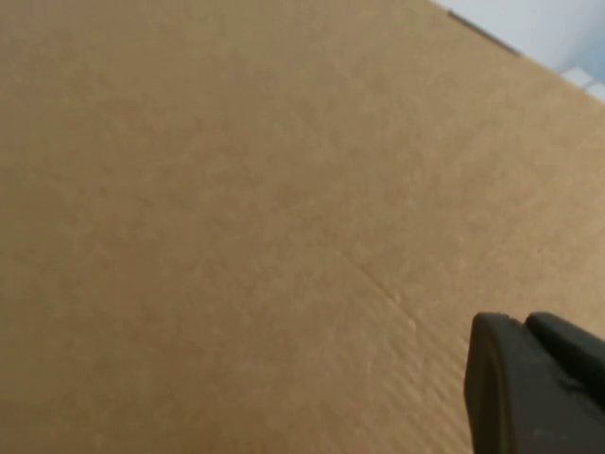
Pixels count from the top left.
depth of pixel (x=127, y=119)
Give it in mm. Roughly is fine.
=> From the viewpoint of this photo, pixel (x=127, y=119) is 234 mm away.
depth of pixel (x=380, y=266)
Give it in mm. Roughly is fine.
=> From the viewpoint of this photo, pixel (x=380, y=266) is 194 mm away.
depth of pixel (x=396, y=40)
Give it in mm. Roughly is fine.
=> From the viewpoint of this photo, pixel (x=396, y=40) is 280 mm away.
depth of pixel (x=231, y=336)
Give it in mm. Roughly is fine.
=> From the viewpoint of this photo, pixel (x=231, y=336) is 174 mm away.
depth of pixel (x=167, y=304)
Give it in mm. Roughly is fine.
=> From the viewpoint of this photo, pixel (x=167, y=304) is 180 mm away.
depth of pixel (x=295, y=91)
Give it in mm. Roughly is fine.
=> From the viewpoint of this photo, pixel (x=295, y=91) is 252 mm away.
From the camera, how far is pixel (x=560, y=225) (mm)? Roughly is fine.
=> The depth of pixel (x=560, y=225) is 212 mm.
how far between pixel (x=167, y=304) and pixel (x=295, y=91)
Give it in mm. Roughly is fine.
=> The vector from pixel (x=167, y=304) to pixel (x=295, y=91) has a length of 118 mm.
